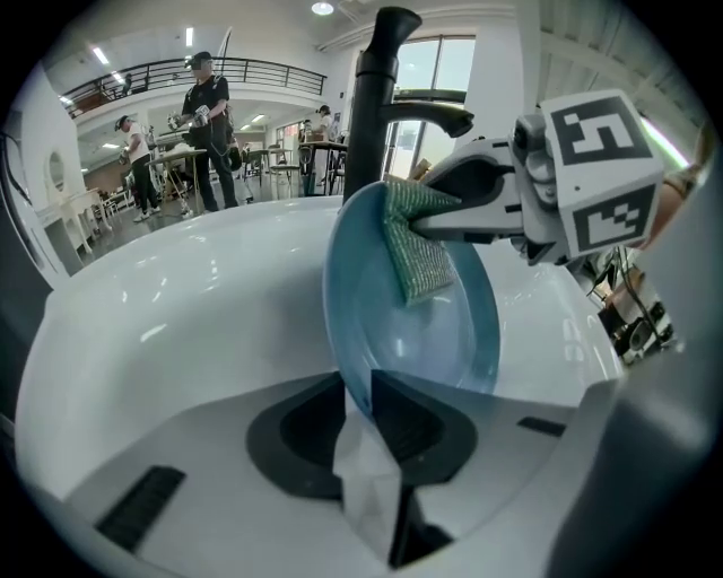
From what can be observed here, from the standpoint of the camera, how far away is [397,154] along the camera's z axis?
11.268ft

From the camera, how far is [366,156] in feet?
0.47

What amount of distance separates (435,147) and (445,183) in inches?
167.62

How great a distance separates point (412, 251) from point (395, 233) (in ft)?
0.08

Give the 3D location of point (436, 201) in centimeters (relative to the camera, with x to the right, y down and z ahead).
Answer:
(7.6, -8.7, 14.7)

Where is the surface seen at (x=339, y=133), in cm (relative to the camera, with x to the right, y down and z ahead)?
(-52.1, -422.0, 361.8)

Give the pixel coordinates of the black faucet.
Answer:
[379, 102]

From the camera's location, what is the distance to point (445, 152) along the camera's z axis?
8.965 ft

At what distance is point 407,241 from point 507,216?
87 mm

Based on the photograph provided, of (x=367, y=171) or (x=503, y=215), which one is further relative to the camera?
(x=367, y=171)

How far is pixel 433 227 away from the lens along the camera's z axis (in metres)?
0.14

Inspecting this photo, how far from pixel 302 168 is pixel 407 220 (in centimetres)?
255.7

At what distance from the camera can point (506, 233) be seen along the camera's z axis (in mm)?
102

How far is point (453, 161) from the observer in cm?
12.6

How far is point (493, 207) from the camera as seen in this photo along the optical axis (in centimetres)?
10.4

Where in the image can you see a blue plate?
[446,333]

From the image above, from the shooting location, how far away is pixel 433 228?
0.458 feet
